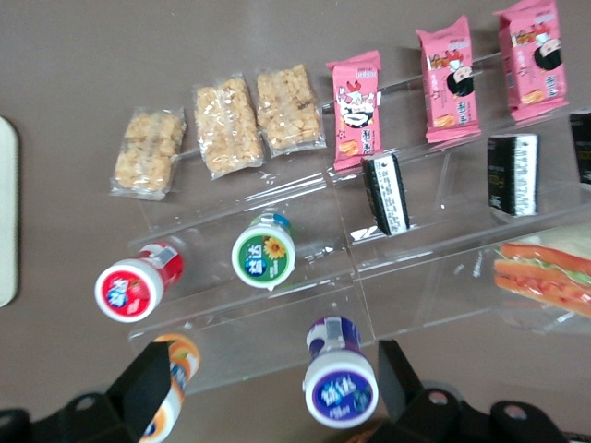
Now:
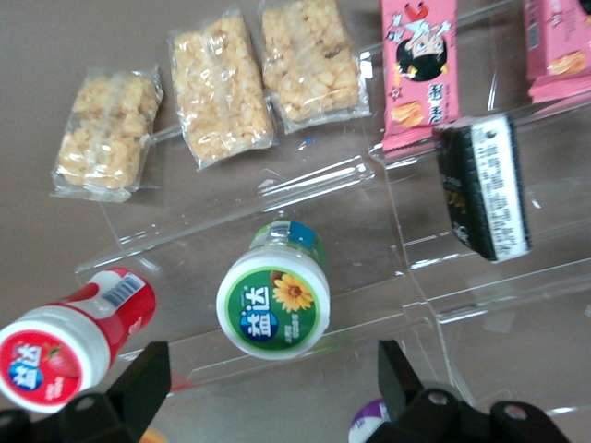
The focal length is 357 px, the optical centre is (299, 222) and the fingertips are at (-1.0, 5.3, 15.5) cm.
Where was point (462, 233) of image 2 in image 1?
[375, 220]
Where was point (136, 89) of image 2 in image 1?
[169, 123]
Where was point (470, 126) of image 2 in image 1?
[373, 160]
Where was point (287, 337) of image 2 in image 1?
[271, 274]
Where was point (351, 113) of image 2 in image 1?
[314, 145]
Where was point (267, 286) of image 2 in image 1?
[260, 244]
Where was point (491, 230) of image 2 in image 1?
[387, 217]
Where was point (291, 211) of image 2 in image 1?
[274, 208]
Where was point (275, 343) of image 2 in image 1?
[264, 277]
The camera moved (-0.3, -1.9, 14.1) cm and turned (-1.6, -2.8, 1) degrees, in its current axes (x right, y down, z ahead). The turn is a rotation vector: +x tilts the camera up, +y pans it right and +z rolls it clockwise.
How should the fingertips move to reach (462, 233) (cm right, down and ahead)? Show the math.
Match in image 1: (375, 220)
Lens distortion: small
Corrected for the turn = (375, 220) rotated by (1.6, 2.8, -1) degrees = (393, 208)
Parallax in x = 393 − 462 = -69 px
Pixels from centre = 393 − 299 = 94 px
Depth = (focal length × move right − pixels from centre × move ahead) ÷ parallax = (357 × (-0.3) − 94 × 14.1) ÷ (-69) = (-107.1 − 1325.4) ÷ (-69) = -1432.5 ÷ (-69) = 20.8 cm
Right of the camera = (x − centre x) × depth ÷ focal length = (462 − 299) × 20.8 ÷ 357 = 9.5 cm
Down from the camera = (y − centre y) × depth ÷ focal length = (233 − 222) × 20.8 ÷ 357 = 0.6 cm
Offset = (right, down, depth) − fingertips = (9.5, 0.6, 20.8) − (-1.0, 5.3, 15.5) = (10.5, -4.7, 5.3) cm
Between the fingers? no
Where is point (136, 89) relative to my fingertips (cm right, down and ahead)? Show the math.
Match in image 1: (169, 123)
Lens distortion: small
Corrected for the turn = (169, 123) rotated by (1.6, 2.8, -1) degrees = (186, 116)
Parallax in x = 186 − 136 = 50 px
Pixels from centre = 186 − 299 = -113 px
Depth = (focal length × move right − pixels from centre × move ahead) ÷ parallax = (357 × (-0.3) − (-113) × 14.1) ÷ 50 = (-107.1 − (-1593.3)) ÷ 50 = 1486.2 ÷ 50 = 29.7 cm
Right of the camera ≈ -13.7 cm
Down from the camera ≈ -11.2 cm
Offset = (right, down, depth) − fingertips = (-13.7, -11.2, 29.7) − (-1.0, 5.3, 15.5) = (-12.7, -16.5, 14.2) cm
Between the fingers? no
